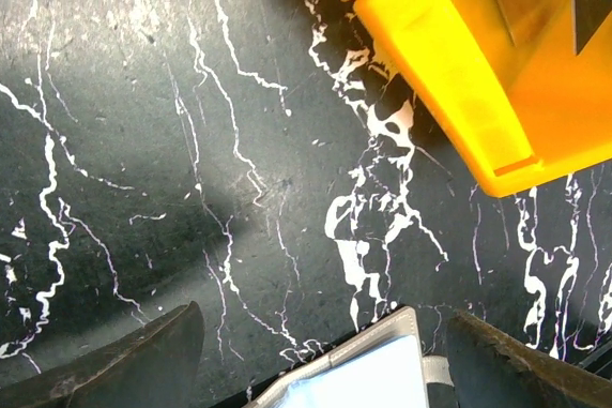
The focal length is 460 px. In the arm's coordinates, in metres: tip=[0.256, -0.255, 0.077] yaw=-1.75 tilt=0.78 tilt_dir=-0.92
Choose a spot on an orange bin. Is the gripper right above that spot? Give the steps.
Orange bin: pixel (541, 109)
Going straight down, the gripper lands at: (242, 261)
Offset right in the image ~ 0.142 m
Offset up in the image ~ 0.061 m
Image right, in the arm's axes = (cos(yaw), sin(yaw)) = (cos(-1.75), sin(-1.75)) = (-0.178, -0.984)
Image up, in the arm's axes = (-sin(yaw), cos(yaw)) = (0.984, -0.178)
Move = offset right * image right + offset up * image up = 0.142 * (-0.178, -0.984) + 0.061 * (0.984, -0.178) = (0.035, -0.151) m
Target = tip + move = (0.256, -0.255) + (0.035, -0.151) = (0.291, -0.406) m
Distance to move = sqrt(0.035**2 + (-0.151)**2) = 0.155 m
Lined up (within 0.02 m)? 0.155 >= 0.02, so no
